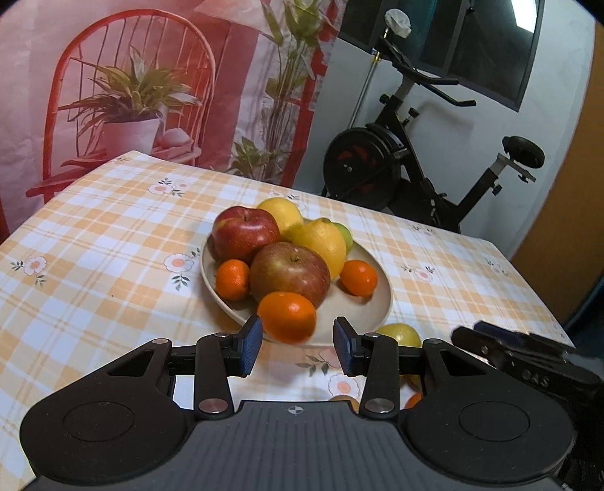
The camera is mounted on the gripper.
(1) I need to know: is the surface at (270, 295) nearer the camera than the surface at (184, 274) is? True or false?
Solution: true
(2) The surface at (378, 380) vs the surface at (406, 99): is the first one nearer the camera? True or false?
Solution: true
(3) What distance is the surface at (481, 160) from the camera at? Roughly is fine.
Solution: about 1.16 metres
